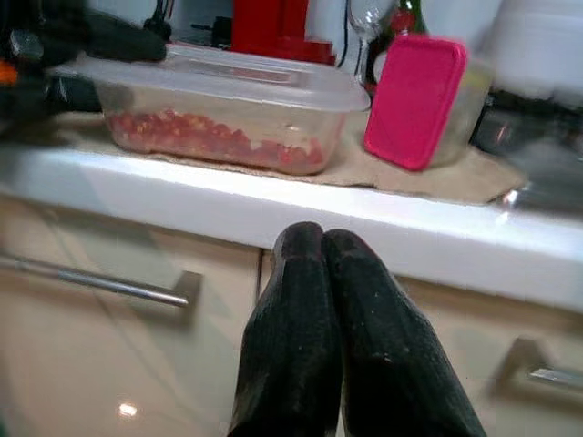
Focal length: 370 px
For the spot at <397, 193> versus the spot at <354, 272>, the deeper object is the spot at <397, 193>.
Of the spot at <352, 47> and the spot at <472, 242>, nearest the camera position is the spot at <472, 242>.
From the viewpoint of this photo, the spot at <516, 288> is 0.217 m away.
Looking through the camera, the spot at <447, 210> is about 0.234 m away.
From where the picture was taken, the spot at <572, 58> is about 0.447 m away.
